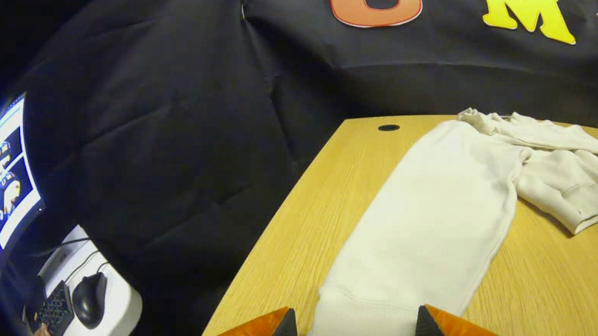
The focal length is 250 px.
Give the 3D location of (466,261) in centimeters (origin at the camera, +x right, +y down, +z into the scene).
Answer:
(12.9, 8.1, 14.6)

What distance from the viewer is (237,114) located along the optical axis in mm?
723

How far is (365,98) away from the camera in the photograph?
713mm

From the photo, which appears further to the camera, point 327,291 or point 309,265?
point 309,265

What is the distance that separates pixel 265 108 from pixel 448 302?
2.508 feet

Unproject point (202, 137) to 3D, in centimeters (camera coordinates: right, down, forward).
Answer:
(-27.7, -10.7, 66.5)

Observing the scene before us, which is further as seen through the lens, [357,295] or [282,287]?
[282,287]

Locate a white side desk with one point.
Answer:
[100,330]

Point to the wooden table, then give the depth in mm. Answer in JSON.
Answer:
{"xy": [561, 291], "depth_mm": 77}

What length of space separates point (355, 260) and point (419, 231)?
2.73 inches

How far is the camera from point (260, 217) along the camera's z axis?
31.90 inches

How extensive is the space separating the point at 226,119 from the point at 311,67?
311mm

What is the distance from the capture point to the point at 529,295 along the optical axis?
92mm

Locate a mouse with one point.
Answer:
(90,297)

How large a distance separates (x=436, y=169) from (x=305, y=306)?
25.1cm

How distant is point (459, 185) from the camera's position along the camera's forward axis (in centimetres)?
24.1

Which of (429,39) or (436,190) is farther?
(429,39)

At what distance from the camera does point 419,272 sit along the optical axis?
15.5 centimetres

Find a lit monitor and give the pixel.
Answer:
[7, 180]

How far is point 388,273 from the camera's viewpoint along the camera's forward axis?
6.42 inches

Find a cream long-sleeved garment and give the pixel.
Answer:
(584, 176)

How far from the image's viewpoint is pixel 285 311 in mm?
122
